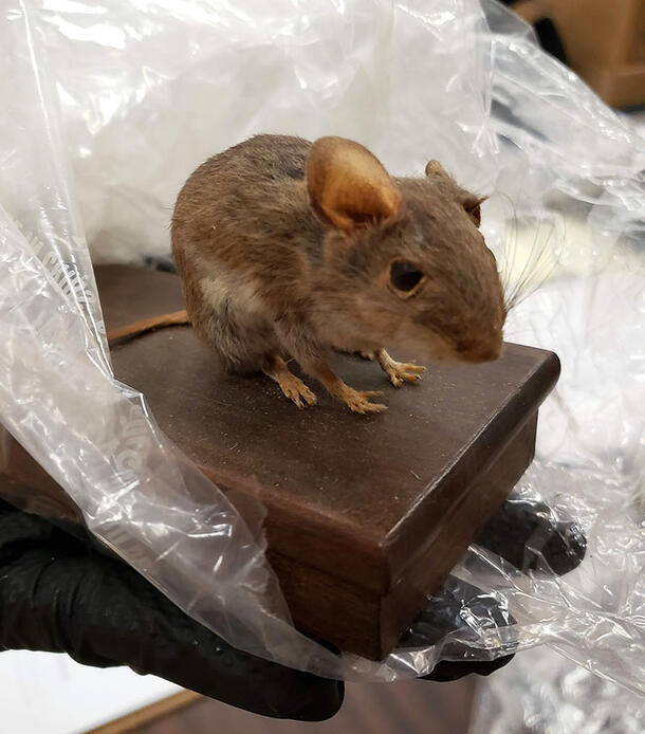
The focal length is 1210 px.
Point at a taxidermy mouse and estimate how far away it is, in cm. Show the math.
Position in the image: (332, 265)
Edge pixels: (173, 227), (503, 304)
Apparent span = sqrt((503 - 173)**2 + (304 - 227)**2) = 339 px
Physical span ~ 7.0 cm
Distance = focal length * physical span / apparent span = 1210 * 7.0 / 339 = 25.0 cm
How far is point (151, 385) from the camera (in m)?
0.29
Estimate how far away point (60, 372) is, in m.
0.27
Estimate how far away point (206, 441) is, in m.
0.27
